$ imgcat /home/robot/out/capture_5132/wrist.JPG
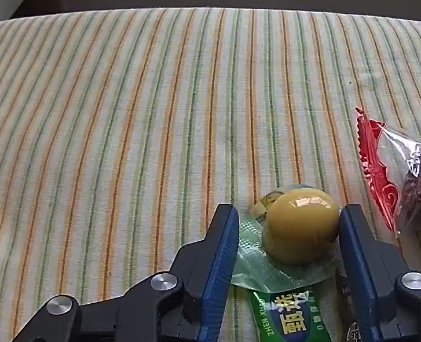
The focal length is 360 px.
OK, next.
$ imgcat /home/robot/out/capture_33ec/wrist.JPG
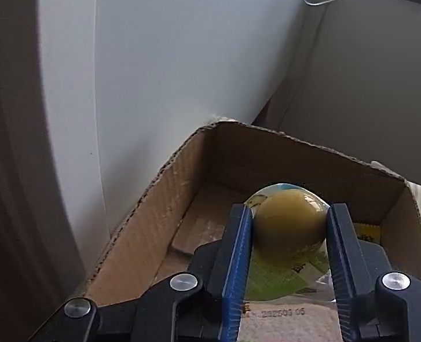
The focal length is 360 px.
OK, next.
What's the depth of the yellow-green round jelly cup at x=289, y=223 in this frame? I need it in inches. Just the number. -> 4.4
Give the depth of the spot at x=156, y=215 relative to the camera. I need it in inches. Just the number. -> 8.6
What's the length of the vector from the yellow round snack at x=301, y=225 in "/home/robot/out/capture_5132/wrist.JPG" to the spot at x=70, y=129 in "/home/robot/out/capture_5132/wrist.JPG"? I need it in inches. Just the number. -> 4.5
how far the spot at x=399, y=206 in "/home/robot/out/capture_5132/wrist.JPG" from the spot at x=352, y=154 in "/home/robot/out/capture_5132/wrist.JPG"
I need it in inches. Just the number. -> 1.6
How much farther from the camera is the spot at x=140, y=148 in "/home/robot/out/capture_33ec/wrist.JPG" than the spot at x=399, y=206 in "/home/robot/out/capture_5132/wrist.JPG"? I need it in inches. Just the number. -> 5.8
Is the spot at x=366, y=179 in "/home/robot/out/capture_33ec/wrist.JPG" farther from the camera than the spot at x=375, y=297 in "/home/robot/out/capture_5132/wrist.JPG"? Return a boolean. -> true
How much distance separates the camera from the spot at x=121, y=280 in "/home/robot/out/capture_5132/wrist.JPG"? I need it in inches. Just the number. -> 4.9
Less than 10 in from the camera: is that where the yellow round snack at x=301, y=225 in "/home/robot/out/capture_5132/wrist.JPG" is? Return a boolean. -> true
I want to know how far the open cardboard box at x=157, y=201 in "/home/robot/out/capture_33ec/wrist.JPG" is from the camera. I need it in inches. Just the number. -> 8.5
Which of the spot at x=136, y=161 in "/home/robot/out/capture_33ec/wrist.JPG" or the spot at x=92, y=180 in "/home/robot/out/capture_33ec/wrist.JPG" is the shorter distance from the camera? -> spot at x=92, y=180 in "/home/robot/out/capture_33ec/wrist.JPG"
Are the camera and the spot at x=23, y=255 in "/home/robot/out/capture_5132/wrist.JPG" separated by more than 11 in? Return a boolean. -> false
